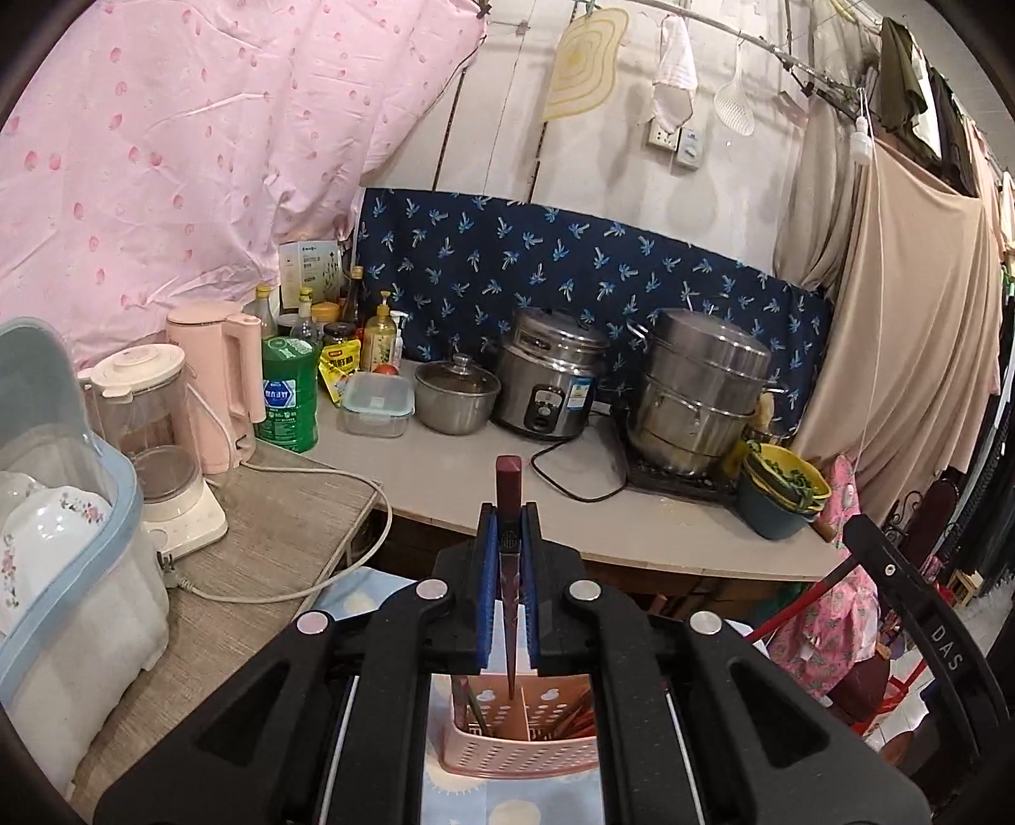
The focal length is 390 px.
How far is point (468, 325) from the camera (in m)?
1.100
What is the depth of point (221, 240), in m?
0.493
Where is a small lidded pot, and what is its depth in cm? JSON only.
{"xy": [457, 394], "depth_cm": 78.3}
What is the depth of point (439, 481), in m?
0.668
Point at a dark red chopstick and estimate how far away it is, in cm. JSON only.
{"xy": [508, 508], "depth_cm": 11.4}
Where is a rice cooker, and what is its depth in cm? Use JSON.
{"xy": [549, 381], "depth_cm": 80.8}
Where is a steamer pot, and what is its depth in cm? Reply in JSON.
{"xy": [698, 400], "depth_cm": 69.5}
